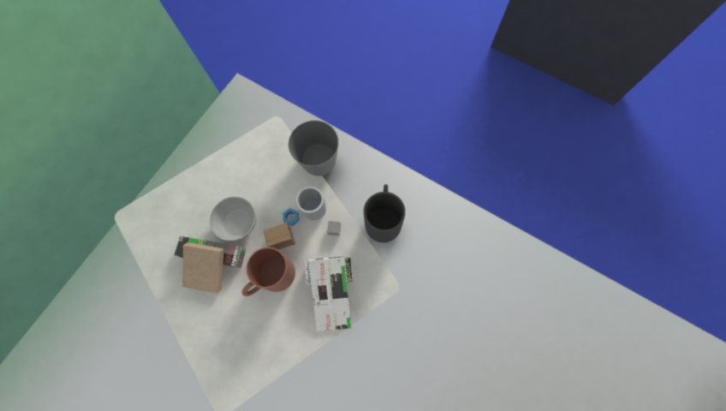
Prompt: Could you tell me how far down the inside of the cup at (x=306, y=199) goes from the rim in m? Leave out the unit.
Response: 0.06

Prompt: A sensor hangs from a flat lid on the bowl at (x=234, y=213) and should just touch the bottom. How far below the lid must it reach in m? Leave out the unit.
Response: 0.03

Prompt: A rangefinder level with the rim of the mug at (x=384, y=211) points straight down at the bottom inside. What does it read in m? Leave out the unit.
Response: 0.10

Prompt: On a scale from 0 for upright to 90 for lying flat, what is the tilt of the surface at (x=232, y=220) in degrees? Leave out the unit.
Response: 90

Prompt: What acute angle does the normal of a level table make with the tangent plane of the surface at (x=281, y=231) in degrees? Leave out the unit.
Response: 90

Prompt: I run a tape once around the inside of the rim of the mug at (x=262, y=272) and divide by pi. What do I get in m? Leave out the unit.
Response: 0.07

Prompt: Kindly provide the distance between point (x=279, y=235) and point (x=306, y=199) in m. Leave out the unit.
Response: 0.11

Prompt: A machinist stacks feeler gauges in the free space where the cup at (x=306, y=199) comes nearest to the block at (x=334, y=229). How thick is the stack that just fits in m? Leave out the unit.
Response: 0.02

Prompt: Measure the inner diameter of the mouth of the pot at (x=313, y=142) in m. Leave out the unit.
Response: 0.10

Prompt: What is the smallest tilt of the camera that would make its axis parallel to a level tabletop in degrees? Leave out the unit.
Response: 73

